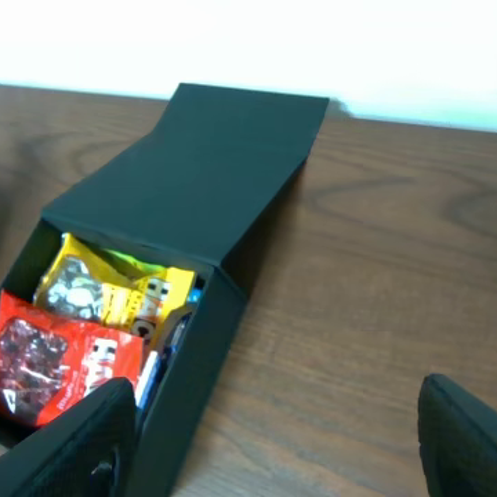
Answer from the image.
How far left or right of the fingertips is the lid at (178, 195)? Tell me briefly.
=> 3.5 inches to the left, more or less.
How far ahead of your fingertips is the lid at (178, 195), counting only the way the gripper faces? Tell me briefly.
=> 13.2 inches along the approach axis.
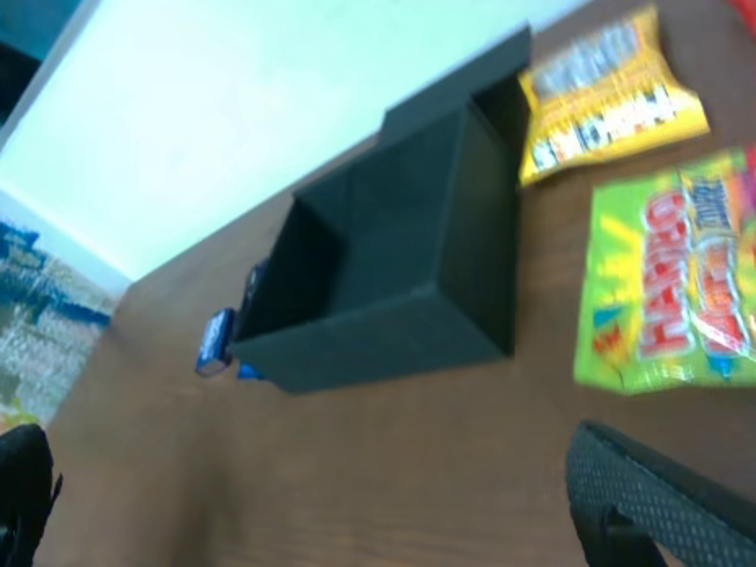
How far left or right of the fingertips is the candy bag at (706, 268)? Tell me briefly.
=> 7.5 inches to the right, more or less.
How far ahead of your fingertips is the candy bag at (706, 268), counting only the way the gripper faces? Tell me briefly.
=> 6.1 inches along the approach axis.
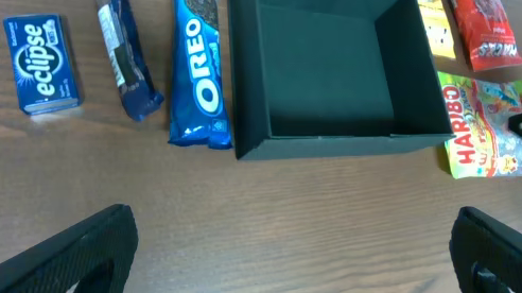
How far left or right of the fingertips is the candy bag at (490, 153)? Tell me briefly.
=> 9.9 inches to the right, more or less.
How far ahead of your fingertips is the candy bag at (490, 153), counting only the way the gripper faces? Tell me briefly.
=> 11.4 inches along the approach axis.
